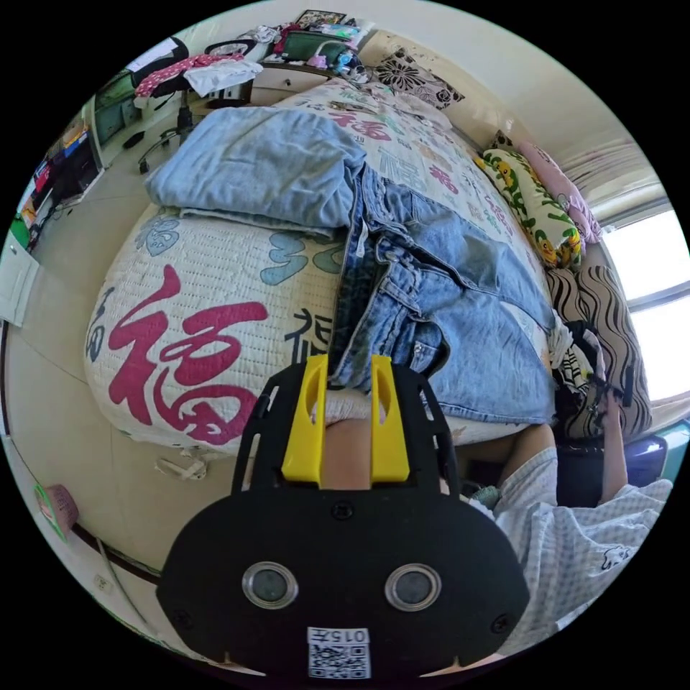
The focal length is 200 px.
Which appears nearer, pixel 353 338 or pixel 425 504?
pixel 425 504

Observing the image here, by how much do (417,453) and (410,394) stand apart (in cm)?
3.0

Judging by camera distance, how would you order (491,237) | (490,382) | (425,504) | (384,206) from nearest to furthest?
1. (425,504)
2. (384,206)
3. (490,382)
4. (491,237)

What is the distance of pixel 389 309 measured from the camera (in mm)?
225

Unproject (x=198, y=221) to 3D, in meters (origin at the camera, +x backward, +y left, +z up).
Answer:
(-0.173, 0.184, 0.158)

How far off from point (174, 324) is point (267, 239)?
0.15 meters

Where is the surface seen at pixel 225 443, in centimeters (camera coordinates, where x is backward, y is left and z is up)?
(-18.6, 13.8, -10.3)

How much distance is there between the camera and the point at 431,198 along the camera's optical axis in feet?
1.21

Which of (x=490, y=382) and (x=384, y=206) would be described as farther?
(x=490, y=382)

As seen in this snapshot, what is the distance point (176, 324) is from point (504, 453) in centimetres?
84.3

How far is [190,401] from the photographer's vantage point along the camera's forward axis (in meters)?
0.15

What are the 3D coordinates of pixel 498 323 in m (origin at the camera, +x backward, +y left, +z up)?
(-0.340, -0.305, 0.057)

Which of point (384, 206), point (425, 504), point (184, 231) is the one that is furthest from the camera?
point (384, 206)

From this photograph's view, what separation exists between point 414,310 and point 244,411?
0.22 m

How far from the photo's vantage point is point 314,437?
73 millimetres

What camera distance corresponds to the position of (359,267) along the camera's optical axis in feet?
0.74

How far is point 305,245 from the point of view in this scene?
0.24 meters

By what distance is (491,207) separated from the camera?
22.13 inches

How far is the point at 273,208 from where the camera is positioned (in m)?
0.19

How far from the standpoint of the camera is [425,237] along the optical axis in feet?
0.97

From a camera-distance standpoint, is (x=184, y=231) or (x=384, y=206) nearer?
(x=184, y=231)

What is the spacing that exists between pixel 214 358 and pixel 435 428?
187mm

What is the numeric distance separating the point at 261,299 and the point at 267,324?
0.03 meters
